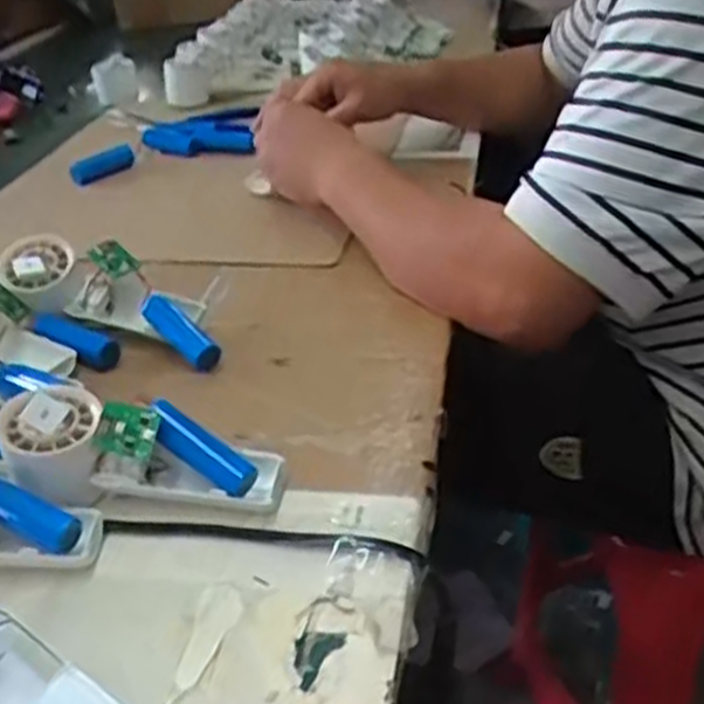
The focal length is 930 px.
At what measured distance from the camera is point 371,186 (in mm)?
765

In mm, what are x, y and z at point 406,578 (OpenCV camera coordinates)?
(27, 112, 456)

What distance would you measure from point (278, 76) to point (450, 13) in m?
0.611

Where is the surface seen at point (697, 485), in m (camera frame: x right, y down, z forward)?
(0.281, 0.109, 0.756)

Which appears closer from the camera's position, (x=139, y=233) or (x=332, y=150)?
(x=332, y=150)

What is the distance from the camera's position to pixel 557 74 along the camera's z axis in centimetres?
103.2

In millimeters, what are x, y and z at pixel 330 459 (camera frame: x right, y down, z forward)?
(-13, 65, 563)

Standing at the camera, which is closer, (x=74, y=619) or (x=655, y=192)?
(x=74, y=619)

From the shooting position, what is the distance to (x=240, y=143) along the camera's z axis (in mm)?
1039

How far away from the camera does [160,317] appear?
0.662 meters

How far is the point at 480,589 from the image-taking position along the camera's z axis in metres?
1.412

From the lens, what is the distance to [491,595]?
1417 mm

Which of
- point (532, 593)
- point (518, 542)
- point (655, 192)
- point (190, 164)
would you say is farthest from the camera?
point (518, 542)

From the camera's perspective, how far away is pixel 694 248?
23.98 inches

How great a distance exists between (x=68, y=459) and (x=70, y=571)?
6.2 cm

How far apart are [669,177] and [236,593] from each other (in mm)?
376

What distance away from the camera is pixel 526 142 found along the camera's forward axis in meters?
1.032

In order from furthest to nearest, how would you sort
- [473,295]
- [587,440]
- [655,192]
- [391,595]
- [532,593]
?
[532,593]
[587,440]
[473,295]
[655,192]
[391,595]

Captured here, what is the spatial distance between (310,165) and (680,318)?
1.085ft

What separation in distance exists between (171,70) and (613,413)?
757 millimetres

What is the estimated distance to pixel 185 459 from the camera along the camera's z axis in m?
0.516

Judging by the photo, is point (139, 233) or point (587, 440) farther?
point (139, 233)

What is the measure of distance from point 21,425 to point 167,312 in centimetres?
18.2
